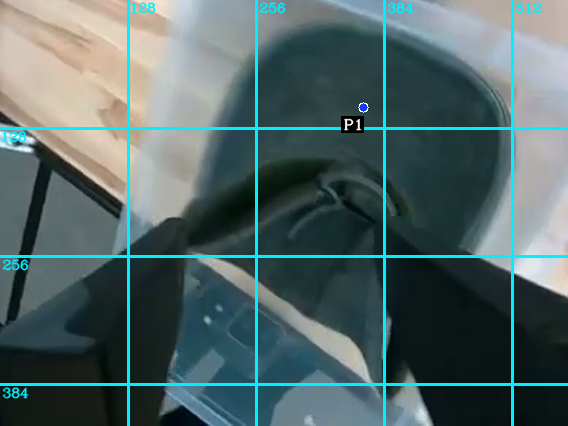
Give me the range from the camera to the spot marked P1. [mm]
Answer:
270
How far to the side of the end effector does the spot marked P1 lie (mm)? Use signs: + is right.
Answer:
+57
